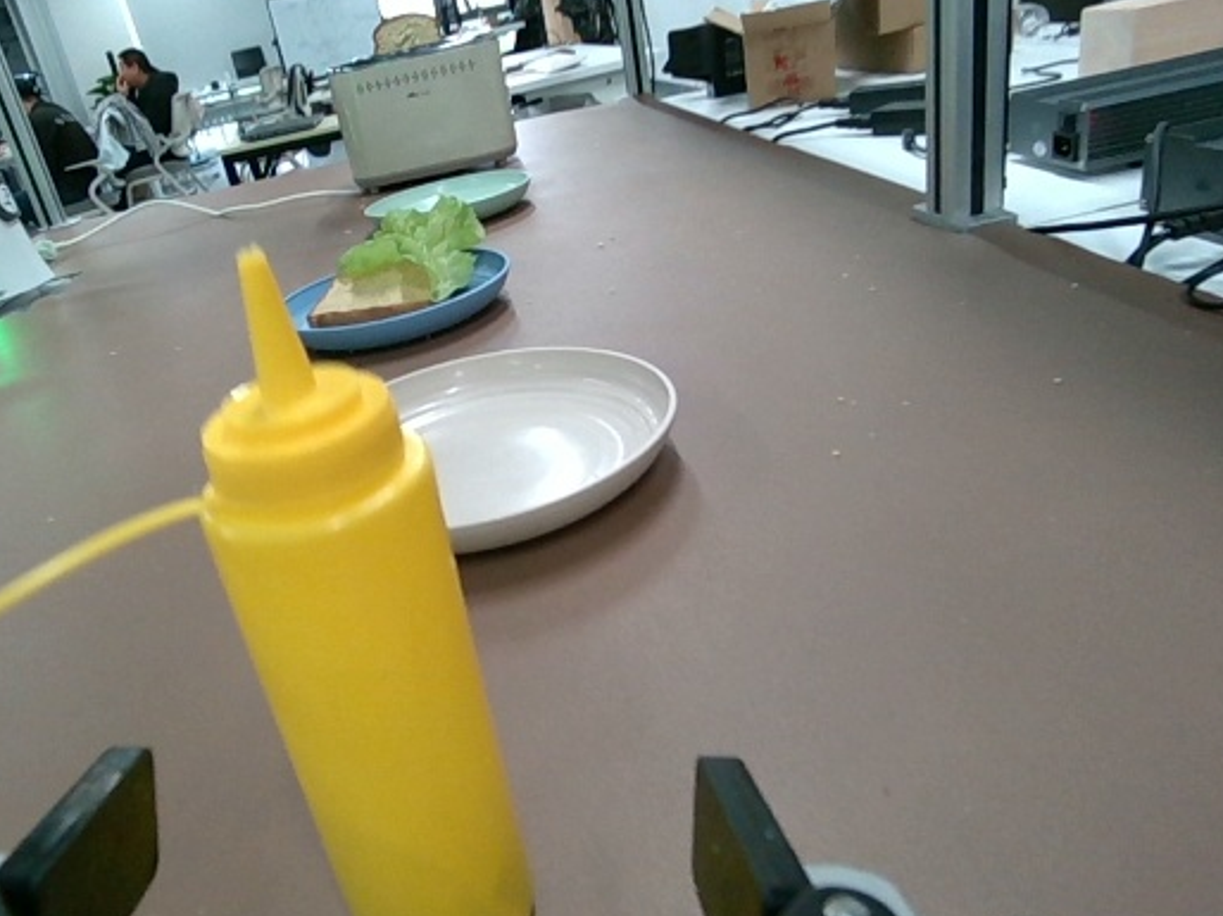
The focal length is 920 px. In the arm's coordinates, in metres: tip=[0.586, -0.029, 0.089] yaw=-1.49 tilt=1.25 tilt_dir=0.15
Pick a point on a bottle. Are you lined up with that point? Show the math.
Bottle: pixel (322, 500)
Where the gripper would land, going straight down: below the image
Offset right in the image: about -0.010 m
Offset up in the image: about 0.023 m
Image right, in the arm's axes = (cos(yaw), sin(yaw)) = (cos(-1.49), sin(-1.49)) = (0.081, -0.997)
Image up, in the arm's axes = (-sin(yaw), cos(yaw)) = (0.997, 0.081)
Move = offset right * image right + offset up * image up = -0.010 * (0.081, -0.997) + 0.023 * (0.997, 0.081) = (0.022, 0.012) m
Target = tip + move = (0.586, -0.029) + (0.022, 0.012) = (0.608, -0.017) m
Length of the move = sqrt(0.022^2 + 0.012^2) = 0.025 m
Lined up (within 0.02 m)? 0.025 >= 0.02, so no
